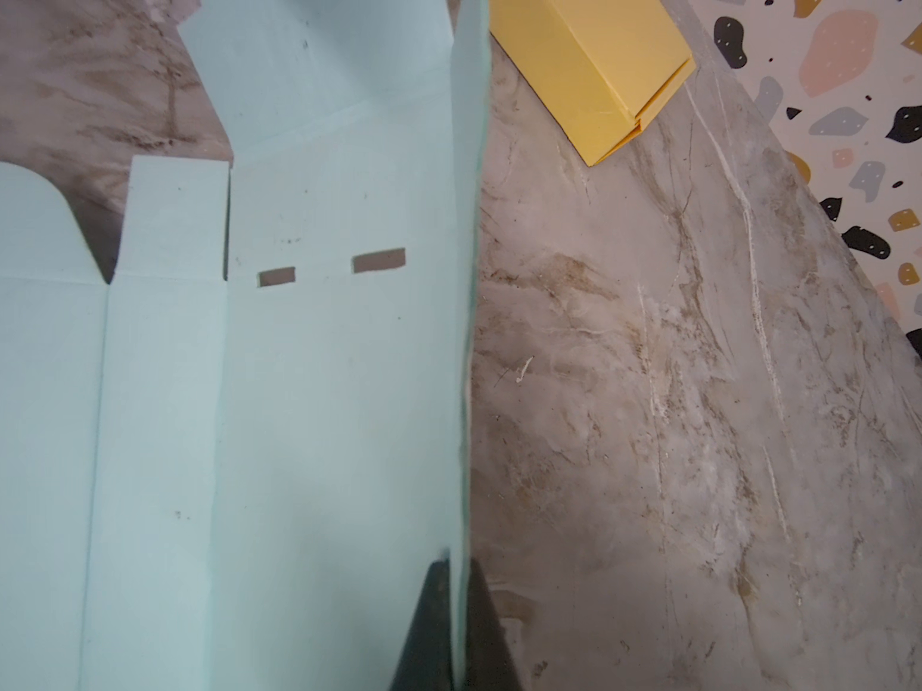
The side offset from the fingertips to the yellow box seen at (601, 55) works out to 9.4 cm right.
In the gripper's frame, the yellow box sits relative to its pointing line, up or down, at 12.9 cm up.
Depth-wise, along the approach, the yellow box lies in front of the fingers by 23.5 cm.
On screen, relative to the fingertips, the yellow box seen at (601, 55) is higher.
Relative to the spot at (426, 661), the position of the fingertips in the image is higher.
